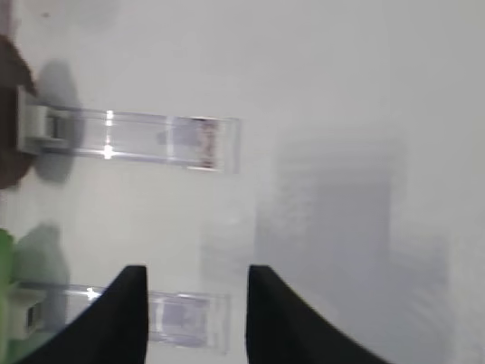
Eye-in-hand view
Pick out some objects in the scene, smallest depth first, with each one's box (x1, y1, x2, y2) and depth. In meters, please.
1. clear plastic holder: [18, 88, 240, 173]; 0.309 m
2. clear plastic holder: [20, 283, 231, 354]; 0.311 m

